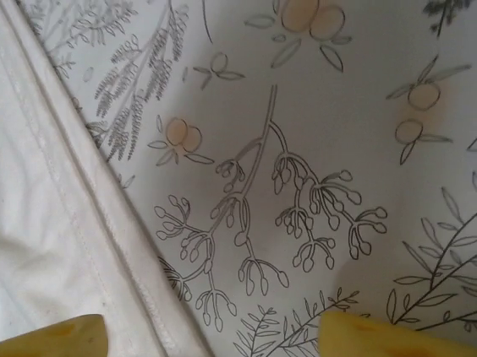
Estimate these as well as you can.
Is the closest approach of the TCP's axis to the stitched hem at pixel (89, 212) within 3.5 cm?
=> Nope.
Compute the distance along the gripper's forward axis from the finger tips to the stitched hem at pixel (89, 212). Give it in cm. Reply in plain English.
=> The fingertips would draw level with the stitched hem at pixel (89, 212) after a forward move of 7.4 cm.
